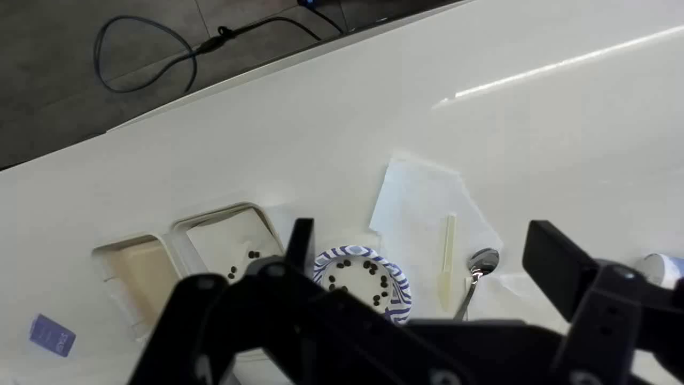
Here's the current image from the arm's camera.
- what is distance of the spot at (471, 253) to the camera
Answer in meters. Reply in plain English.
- Roughly 0.519 m.
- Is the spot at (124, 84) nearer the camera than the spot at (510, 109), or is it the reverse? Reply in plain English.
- The spot at (510, 109), by the look of it.
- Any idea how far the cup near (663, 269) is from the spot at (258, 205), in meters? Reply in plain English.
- Roughly 0.501 m.
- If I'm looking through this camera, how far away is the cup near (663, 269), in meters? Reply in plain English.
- About 0.447 m.
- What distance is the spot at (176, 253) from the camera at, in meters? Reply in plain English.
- It's roughly 0.554 m from the lens.
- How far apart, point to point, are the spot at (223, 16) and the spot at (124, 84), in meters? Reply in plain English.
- About 0.488 m.
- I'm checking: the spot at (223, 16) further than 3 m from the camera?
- Nope
